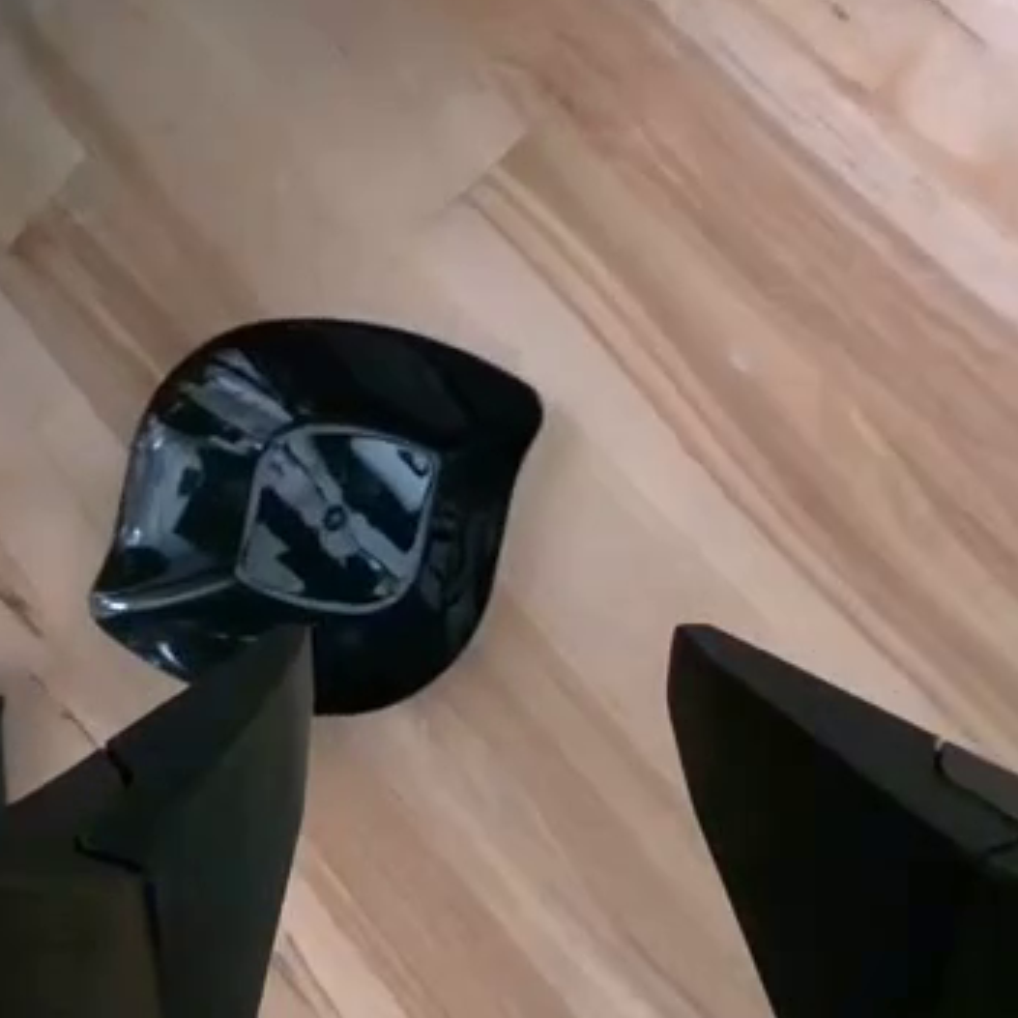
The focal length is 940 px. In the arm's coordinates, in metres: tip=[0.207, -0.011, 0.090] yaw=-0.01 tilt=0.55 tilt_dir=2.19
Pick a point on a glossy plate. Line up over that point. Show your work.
Glossy plate: at (334, 436)
Going straight down, the gripper lands at: (624, 622)
Error right in the image ~ -0.054 m
Error up in the image ~ 0.039 m
Image right, in the arm's axes = (cos(yaw), sin(yaw)) = (cos(-0.01), sin(-0.01)) = (1.000, -0.010)
Image up, in the arm's axes = (-sin(yaw), cos(yaw)) = (0.010, 1.000)
Move = error right * image right + error up * image up = -0.054 * (1.000, -0.010) + 0.039 * (0.010, 1.000) = (-0.054, 0.040) m
New position = tip + move = (0.207, -0.011) + (-0.054, 0.040) = (0.153, 0.029) m
Length of the move = sqrt((-0.054)**2 + 0.040**2) = 0.067 m
Lined up already (within 0.02 m)? 0.067 >= 0.02, so no
